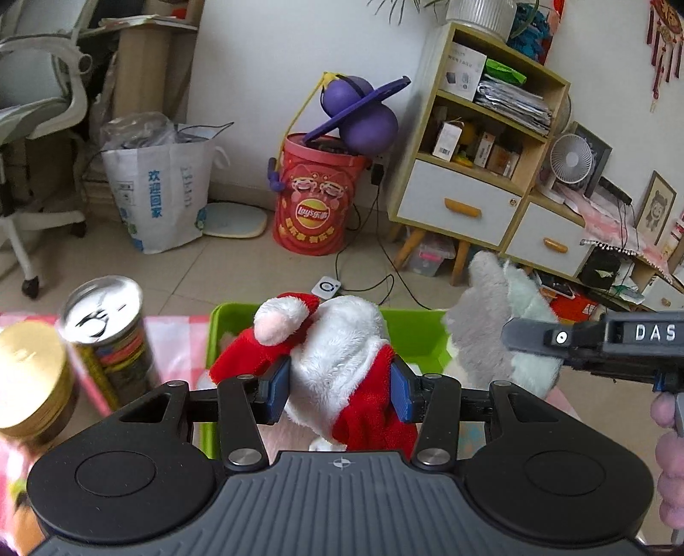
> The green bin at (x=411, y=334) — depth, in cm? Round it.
32 centimetres.
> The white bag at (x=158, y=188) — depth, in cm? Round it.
77 centimetres.
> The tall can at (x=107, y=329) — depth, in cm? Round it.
13 centimetres.
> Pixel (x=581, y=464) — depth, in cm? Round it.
5 centimetres.
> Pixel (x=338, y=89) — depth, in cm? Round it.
76 centimetres.
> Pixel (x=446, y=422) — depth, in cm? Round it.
7 centimetres.
